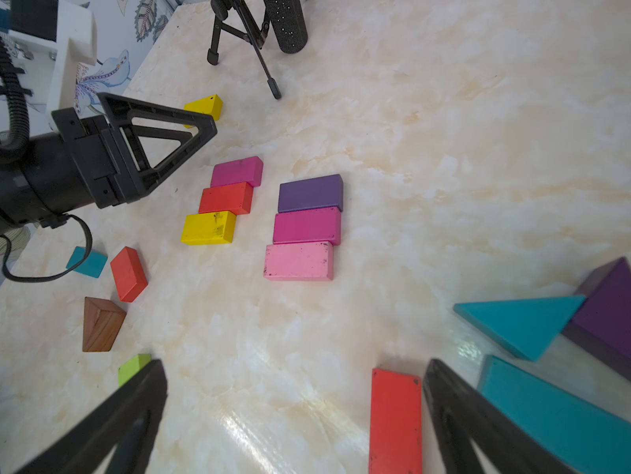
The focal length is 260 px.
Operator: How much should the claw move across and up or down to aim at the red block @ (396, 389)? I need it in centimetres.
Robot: It needs 6.3 centimeters to the right and 7.1 centimeters down.
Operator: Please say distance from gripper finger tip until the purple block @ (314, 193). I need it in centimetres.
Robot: About 16.9 centimeters from the purple block @ (314, 193).
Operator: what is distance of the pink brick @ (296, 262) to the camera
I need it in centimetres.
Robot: Maybe 22.6 centimeters.
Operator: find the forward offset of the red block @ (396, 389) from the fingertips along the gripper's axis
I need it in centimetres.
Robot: I'd say 4.5 centimeters.
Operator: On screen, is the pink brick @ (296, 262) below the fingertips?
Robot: No.
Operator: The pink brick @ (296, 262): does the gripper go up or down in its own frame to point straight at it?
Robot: In the gripper's frame, pointing straight at the pink brick @ (296, 262) requires the gripper to move down.
